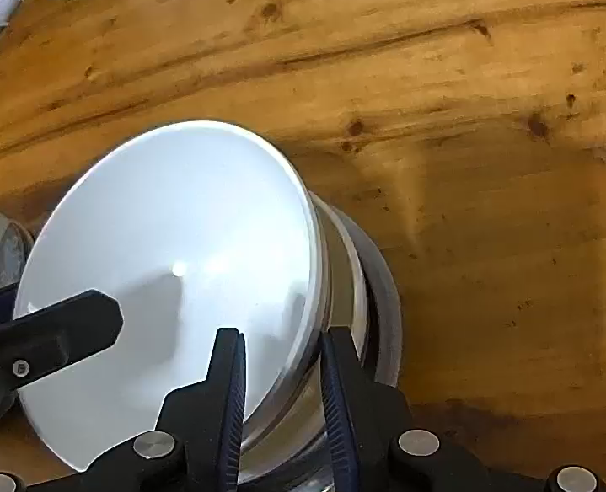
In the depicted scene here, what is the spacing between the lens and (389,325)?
0.158 meters

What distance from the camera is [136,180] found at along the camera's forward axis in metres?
0.175

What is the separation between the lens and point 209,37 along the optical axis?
35.1cm

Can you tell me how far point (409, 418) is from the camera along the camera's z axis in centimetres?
9.0

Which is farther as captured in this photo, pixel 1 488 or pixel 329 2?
pixel 329 2

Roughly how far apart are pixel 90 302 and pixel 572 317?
168mm

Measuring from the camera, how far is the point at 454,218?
213mm

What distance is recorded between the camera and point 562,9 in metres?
0.239

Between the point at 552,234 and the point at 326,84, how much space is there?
151 millimetres

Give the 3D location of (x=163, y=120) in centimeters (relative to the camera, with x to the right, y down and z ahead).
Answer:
(-9.1, -8.1, 32.3)

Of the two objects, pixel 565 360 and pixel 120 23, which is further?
pixel 120 23

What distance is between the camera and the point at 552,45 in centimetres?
23.2

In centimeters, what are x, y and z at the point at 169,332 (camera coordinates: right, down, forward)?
(-4.8, 3.2, 18.2)

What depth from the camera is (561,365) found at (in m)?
0.169

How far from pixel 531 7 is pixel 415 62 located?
0.078 m

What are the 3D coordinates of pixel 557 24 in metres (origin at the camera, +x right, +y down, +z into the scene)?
(0.139, -0.116, 0.236)

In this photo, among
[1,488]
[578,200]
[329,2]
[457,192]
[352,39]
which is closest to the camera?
[1,488]

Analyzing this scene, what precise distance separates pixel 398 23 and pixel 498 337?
0.631ft

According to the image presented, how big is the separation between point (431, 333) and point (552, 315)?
4.8cm

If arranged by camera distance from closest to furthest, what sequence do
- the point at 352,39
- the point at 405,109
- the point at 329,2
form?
the point at 405,109, the point at 352,39, the point at 329,2

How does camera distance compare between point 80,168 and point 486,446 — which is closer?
point 486,446

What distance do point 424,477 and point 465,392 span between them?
0.376ft

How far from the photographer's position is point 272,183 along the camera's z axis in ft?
0.503
